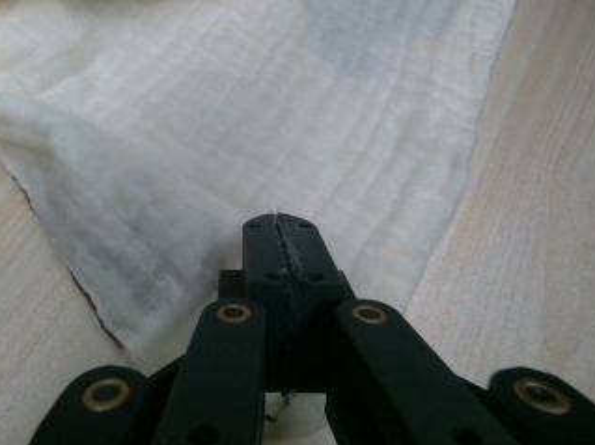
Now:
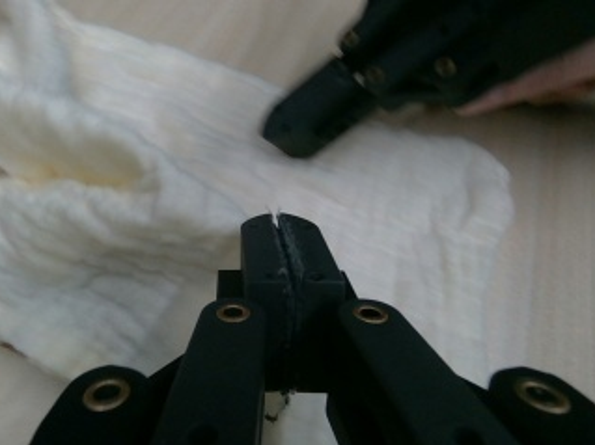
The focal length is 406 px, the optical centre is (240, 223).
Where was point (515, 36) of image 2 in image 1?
out of view
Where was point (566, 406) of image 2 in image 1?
on the gripper
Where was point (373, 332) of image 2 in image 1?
on the gripper
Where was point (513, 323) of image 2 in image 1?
out of view
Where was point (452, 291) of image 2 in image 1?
out of view
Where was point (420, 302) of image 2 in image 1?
out of view
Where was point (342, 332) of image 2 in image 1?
on the gripper
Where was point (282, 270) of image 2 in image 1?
on the gripper
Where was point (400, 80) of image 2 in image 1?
out of view
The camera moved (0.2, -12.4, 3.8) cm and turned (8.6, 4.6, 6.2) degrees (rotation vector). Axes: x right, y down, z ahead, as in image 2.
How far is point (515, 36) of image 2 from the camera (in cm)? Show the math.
Match in image 1: out of view, so can't triangulate
Depth by eye ≈ 11.8 cm
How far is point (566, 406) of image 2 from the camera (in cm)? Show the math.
Match in image 1: it moves with the camera, so can't triangulate
Depth by eye ≈ 5.5 cm
